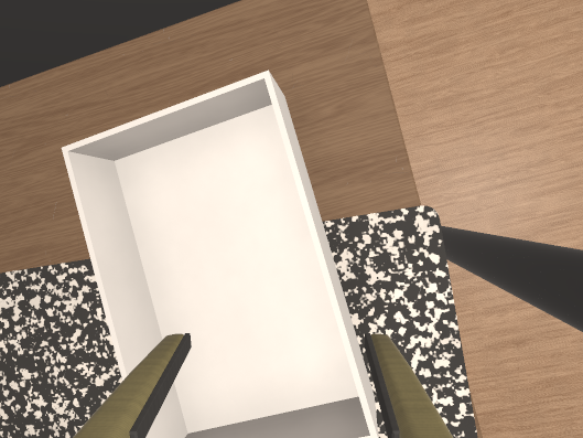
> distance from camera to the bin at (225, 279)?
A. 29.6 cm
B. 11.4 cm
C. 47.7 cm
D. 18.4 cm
A
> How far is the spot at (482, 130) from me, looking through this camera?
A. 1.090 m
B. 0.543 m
A
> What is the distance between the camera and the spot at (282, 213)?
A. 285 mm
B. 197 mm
A
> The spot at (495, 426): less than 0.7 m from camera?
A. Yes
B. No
B
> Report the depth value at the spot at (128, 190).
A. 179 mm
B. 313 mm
B
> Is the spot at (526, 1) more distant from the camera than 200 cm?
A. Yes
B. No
B
